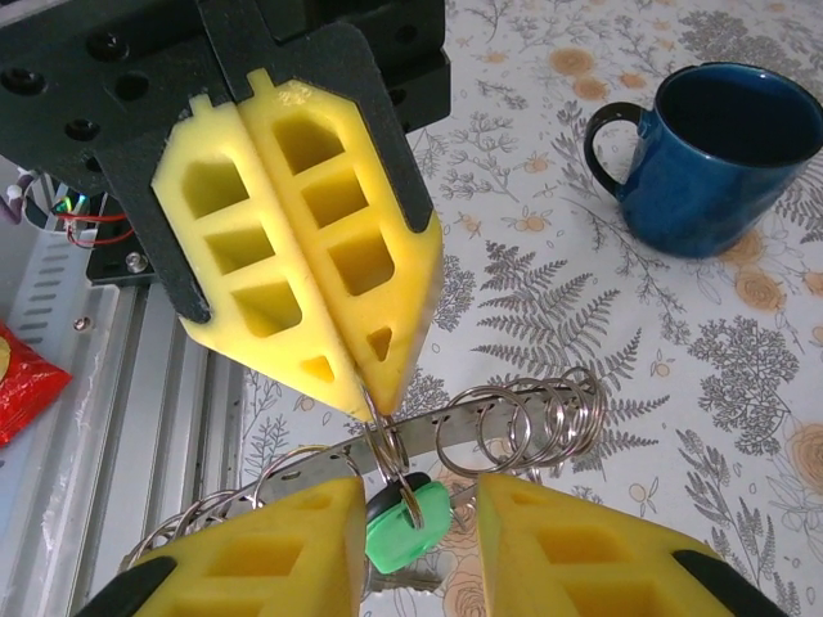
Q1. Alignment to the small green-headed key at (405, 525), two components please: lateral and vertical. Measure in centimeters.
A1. Left by 0.3cm, down by 1.9cm.

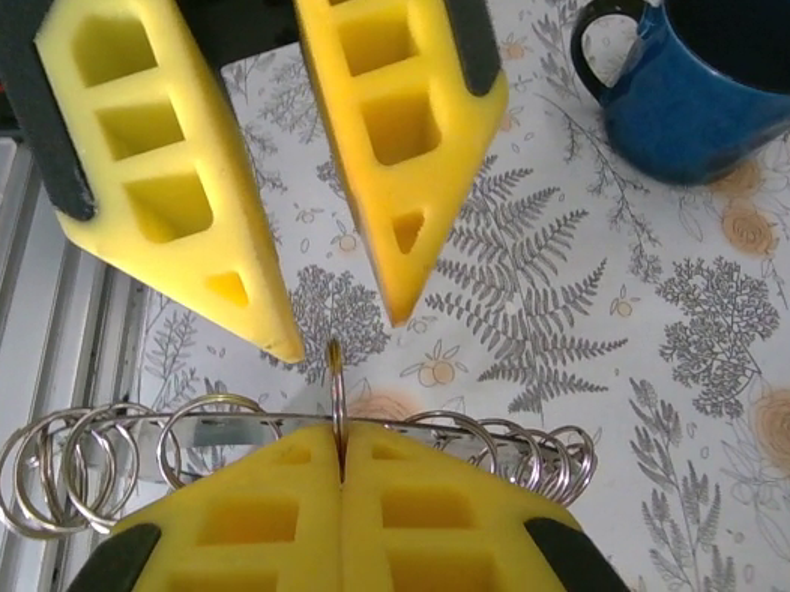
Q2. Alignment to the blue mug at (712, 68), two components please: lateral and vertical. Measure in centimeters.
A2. Right by 16.7cm, up by 2.9cm.

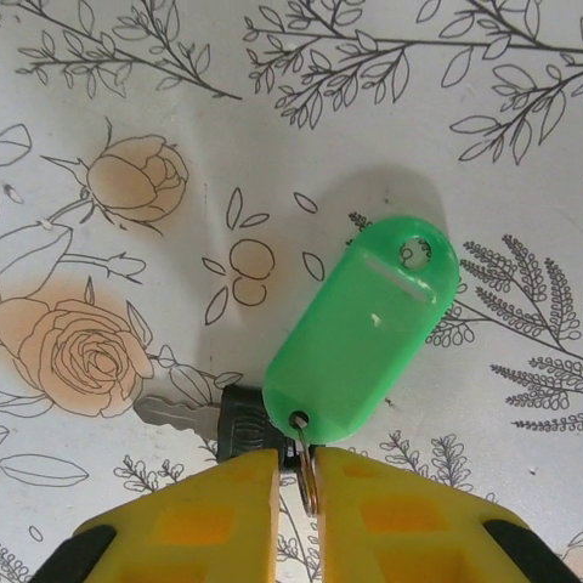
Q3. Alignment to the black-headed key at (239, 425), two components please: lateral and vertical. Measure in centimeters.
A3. Left by 1.2cm, up by 0.5cm.

